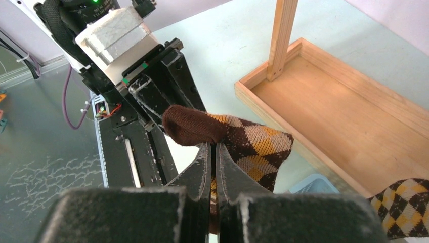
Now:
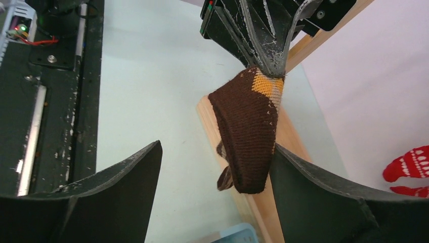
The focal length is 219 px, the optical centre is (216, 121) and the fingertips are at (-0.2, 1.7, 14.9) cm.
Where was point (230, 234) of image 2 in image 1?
[304, 186]
